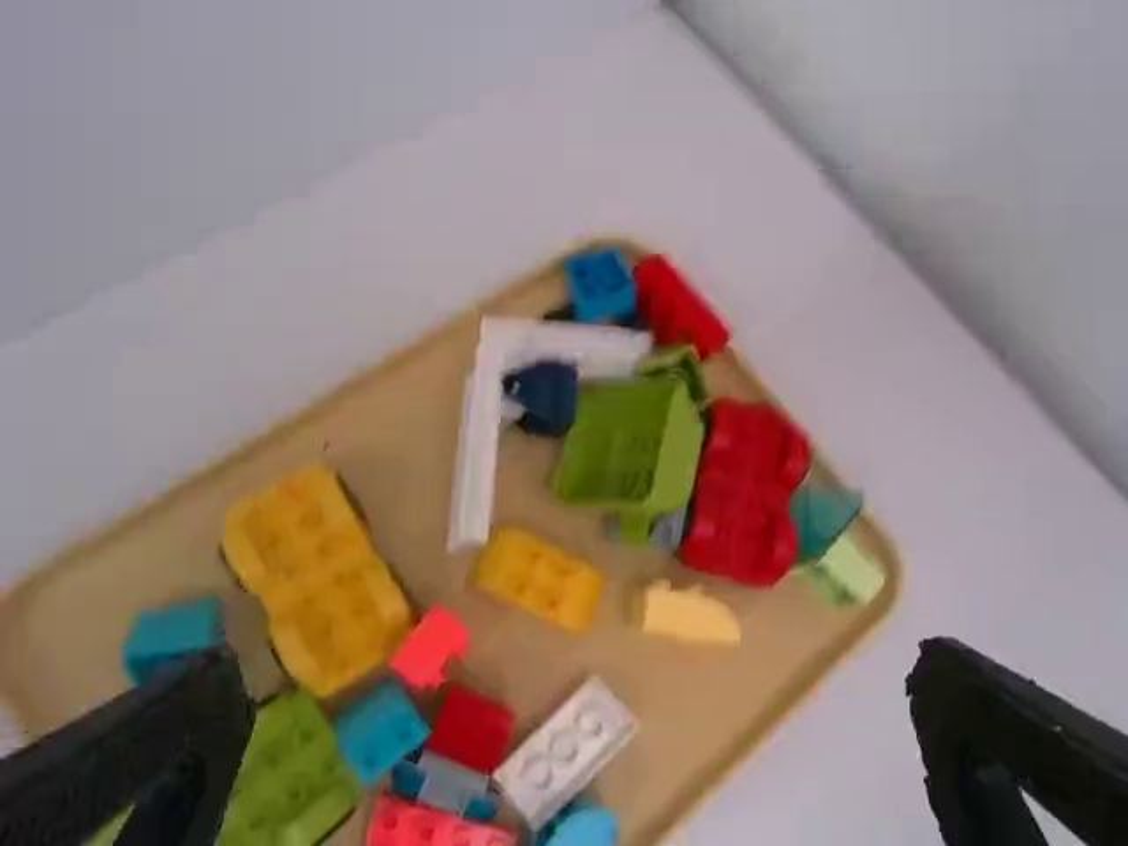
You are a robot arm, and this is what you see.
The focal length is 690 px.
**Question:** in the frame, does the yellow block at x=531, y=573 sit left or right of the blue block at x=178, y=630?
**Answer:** right

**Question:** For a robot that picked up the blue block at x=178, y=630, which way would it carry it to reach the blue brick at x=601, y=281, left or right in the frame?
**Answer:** right

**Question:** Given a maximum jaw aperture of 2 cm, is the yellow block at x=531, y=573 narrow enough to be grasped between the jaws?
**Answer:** Nope

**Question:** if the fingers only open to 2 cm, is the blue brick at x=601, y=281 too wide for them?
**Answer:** Yep

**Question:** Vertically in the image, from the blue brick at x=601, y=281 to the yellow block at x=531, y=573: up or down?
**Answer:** down

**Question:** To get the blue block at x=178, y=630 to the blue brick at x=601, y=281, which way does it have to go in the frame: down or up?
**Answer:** up

